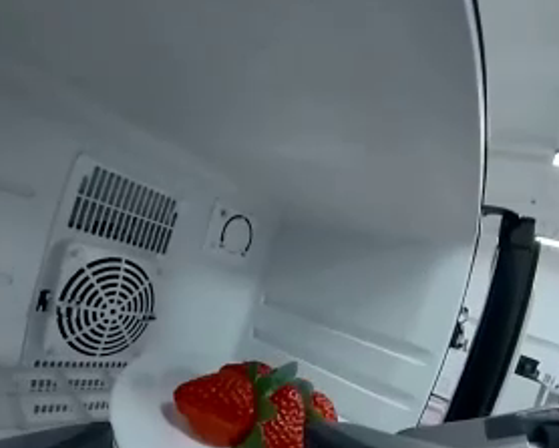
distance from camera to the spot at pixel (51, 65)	12.2 cm
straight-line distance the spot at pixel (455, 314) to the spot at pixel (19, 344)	34.2 cm
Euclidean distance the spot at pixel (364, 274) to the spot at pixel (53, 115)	28.4 cm
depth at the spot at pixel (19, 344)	14.8 cm
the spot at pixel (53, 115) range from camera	15.9 cm
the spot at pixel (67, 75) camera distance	13.1 cm
